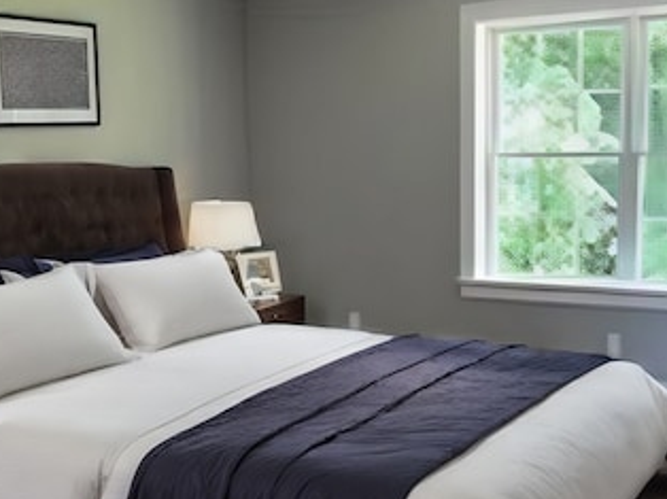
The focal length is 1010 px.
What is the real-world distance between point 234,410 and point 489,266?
2.63 metres

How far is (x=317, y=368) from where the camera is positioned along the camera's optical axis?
3.87m

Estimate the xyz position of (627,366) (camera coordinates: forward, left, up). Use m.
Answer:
(3.85, -1.14, -0.45)

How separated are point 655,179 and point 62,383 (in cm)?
304

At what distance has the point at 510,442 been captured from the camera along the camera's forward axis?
2.94m

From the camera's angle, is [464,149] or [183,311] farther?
[464,149]

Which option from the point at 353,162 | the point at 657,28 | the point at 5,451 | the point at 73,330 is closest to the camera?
the point at 5,451

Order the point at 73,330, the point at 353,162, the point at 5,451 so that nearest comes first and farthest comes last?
the point at 5,451
the point at 73,330
the point at 353,162

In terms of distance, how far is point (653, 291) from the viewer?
16.4 feet

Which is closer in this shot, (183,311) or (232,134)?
(183,311)

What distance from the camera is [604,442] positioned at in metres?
3.20

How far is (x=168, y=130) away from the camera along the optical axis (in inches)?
223

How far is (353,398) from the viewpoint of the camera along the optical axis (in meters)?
3.40

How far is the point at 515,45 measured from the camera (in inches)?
214

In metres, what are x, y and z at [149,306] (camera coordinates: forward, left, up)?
(4.42, 0.79, -0.25)

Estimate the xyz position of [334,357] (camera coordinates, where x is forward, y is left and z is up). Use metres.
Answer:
(4.07, -0.01, -0.44)

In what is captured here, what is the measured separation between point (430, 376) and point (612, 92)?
2215 mm

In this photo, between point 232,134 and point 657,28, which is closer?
point 657,28

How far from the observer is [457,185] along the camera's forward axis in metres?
5.54

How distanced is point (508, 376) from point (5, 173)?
2.41 metres

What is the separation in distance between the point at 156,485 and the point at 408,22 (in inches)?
137

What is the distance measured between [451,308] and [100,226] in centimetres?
197

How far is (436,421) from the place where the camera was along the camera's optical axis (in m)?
3.09
